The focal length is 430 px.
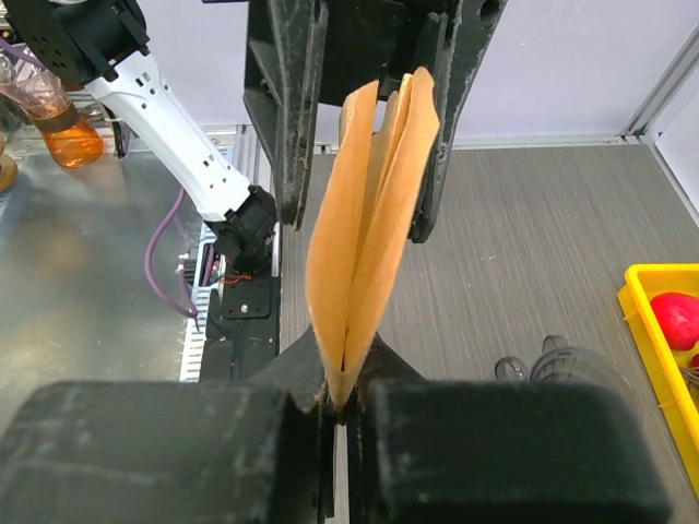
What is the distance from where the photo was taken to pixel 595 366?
422 millimetres

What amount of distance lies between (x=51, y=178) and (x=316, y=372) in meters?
0.870

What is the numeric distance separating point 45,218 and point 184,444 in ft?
2.774

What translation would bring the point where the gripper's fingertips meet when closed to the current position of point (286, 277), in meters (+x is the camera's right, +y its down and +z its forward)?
(-0.096, 0.007, 0.507)

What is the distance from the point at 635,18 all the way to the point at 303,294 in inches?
27.26

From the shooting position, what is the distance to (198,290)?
2.102 feet

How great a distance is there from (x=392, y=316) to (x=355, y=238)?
1.795ft

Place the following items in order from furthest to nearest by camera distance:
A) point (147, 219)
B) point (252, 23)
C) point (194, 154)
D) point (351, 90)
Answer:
point (147, 219), point (194, 154), point (351, 90), point (252, 23)

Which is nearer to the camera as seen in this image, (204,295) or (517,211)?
(204,295)

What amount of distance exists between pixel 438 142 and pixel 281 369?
0.322 ft

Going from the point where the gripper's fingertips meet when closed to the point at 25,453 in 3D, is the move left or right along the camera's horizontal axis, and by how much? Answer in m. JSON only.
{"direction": "left", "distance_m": 0.021}

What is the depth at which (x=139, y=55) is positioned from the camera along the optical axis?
0.425 m

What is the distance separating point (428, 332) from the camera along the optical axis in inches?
24.06

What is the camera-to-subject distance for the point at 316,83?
0.455ft

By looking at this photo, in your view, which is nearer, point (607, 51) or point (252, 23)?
point (252, 23)

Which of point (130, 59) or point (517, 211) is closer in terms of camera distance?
point (130, 59)

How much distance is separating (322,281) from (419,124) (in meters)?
0.041

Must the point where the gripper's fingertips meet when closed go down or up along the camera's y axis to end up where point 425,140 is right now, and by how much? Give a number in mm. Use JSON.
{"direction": "up", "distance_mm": 44}

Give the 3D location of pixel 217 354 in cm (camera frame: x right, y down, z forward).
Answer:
(-18.3, 12.7, 58.5)

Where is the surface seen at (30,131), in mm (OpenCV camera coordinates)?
(-620, -251, 816)

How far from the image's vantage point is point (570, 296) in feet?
2.112

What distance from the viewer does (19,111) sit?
797mm

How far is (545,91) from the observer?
794 mm

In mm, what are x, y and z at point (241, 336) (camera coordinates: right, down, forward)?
(-153, 106, 601)

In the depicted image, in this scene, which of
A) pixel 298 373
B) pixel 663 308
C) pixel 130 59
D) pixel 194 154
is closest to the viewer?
pixel 298 373

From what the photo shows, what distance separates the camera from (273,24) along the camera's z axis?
0.442 feet

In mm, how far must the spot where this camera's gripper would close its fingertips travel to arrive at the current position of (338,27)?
115
